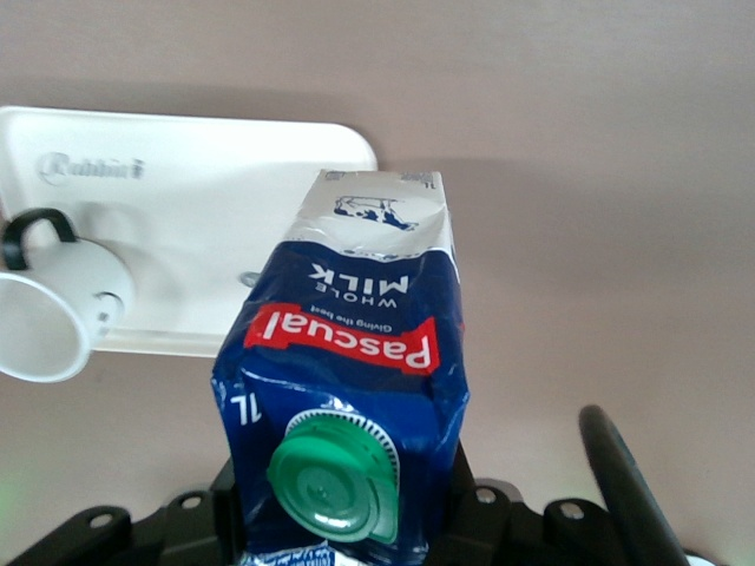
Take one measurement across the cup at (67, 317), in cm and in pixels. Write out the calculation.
Physical size ≈ 13.2 cm
Edge pixels: (67, 218), (67, 379)
Size in pixels = 379 − 218 = 161 px
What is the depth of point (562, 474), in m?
0.525
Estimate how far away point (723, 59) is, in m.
0.329
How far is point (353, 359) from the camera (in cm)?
10.3
